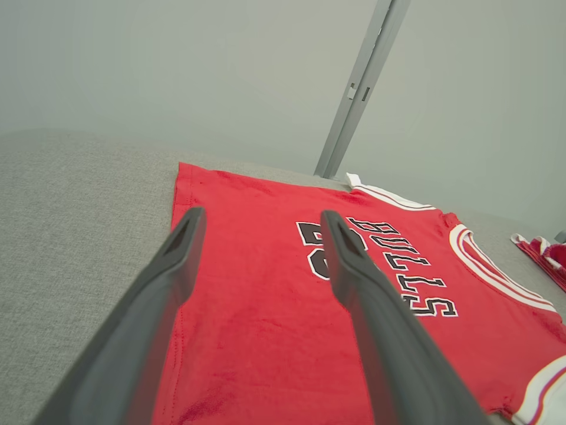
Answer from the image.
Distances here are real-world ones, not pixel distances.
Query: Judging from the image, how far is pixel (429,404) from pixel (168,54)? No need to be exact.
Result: 71 cm
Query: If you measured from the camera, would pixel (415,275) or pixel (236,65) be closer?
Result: Pixel (415,275)
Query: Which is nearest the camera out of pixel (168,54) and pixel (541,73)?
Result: Pixel (168,54)
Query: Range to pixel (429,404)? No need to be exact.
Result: 6 cm
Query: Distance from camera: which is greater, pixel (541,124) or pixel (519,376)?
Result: Pixel (541,124)
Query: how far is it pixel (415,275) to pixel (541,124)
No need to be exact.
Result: 82 cm
